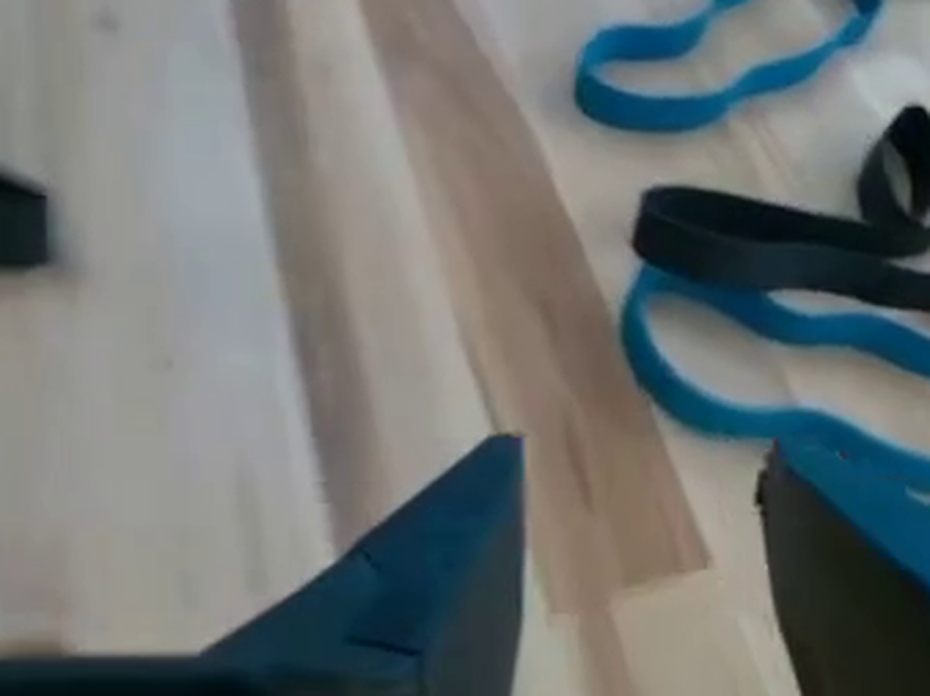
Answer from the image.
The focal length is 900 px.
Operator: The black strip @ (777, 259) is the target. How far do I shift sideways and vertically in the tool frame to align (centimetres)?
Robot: 4.9 centimeters right / 2.1 centimeters down.
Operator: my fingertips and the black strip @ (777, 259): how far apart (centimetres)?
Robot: Roughly 16.2 centimeters.
